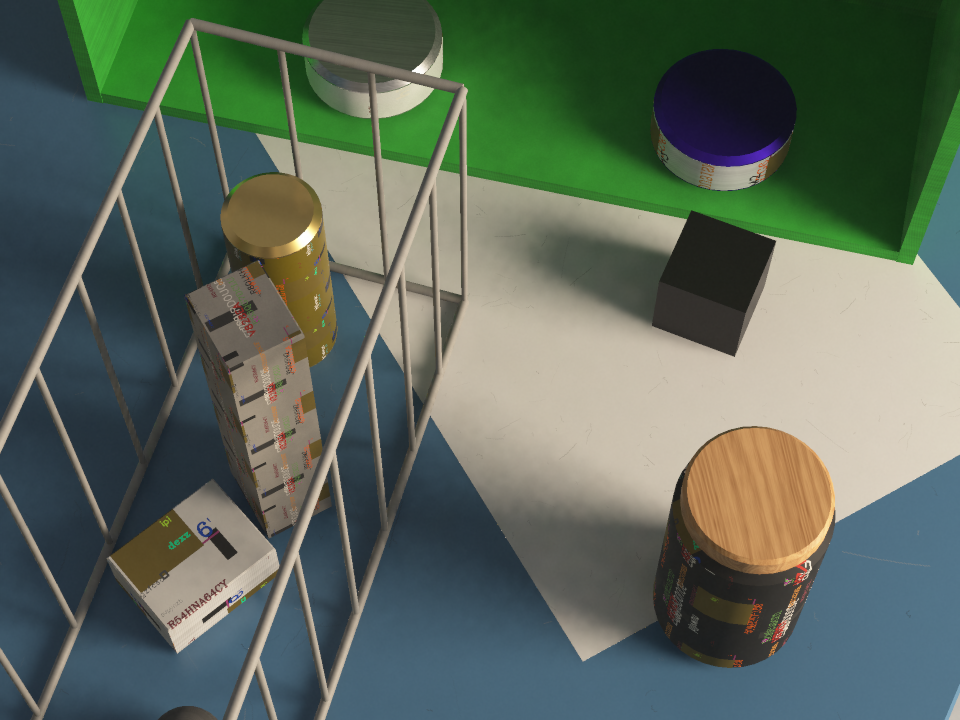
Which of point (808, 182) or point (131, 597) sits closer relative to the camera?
point (131, 597)

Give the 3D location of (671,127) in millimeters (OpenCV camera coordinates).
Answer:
(113, -137, 1139)

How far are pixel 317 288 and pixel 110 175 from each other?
0.667 ft

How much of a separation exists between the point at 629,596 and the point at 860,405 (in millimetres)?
179

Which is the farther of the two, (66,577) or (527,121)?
(527,121)

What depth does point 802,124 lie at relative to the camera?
1.18 m

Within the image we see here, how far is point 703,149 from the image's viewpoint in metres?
1.13

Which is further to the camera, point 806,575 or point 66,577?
point 66,577

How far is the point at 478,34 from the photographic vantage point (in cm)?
121.5

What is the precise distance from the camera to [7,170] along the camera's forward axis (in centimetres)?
117.8

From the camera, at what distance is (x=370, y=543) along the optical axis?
106.3 centimetres

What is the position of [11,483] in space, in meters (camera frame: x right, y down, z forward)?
(-0.261, 0.069, 1.080)

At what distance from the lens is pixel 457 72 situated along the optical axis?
47.27 inches

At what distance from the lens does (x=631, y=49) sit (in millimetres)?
1209

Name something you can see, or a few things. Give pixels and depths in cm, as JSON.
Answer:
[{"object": "jar", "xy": [743, 545], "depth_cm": 90.8}]

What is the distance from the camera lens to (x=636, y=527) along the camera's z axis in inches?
42.04

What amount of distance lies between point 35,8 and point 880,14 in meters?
0.54

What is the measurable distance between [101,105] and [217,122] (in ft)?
0.25
